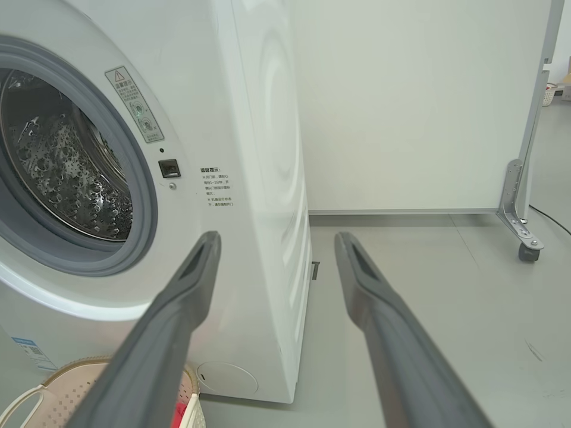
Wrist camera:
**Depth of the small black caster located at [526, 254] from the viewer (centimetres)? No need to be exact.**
71

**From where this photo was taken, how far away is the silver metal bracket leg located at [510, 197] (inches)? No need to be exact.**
32

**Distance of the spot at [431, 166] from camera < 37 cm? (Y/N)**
N.

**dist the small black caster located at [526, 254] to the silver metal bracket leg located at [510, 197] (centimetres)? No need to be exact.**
17

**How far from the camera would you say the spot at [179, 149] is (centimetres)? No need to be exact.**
28

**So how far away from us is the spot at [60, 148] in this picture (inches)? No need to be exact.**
20

